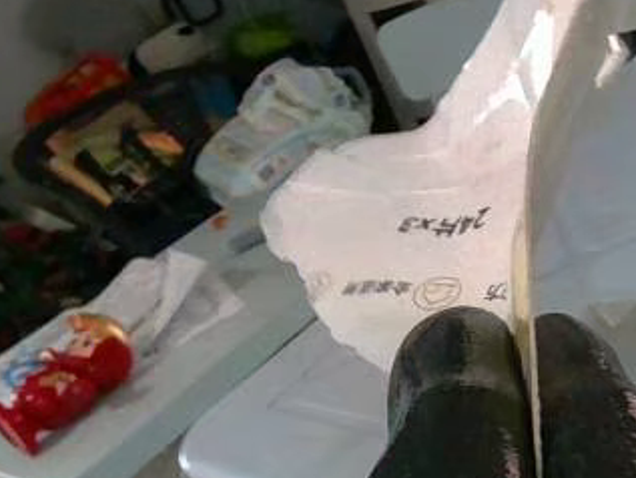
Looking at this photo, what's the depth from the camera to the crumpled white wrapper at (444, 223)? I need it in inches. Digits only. 5.7
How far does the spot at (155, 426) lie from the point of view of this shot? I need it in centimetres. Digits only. 100.1
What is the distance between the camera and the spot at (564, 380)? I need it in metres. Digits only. 0.080
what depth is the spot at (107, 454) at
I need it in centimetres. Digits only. 97.1
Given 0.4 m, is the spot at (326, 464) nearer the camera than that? Yes
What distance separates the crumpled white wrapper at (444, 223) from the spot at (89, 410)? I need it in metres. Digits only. 1.013
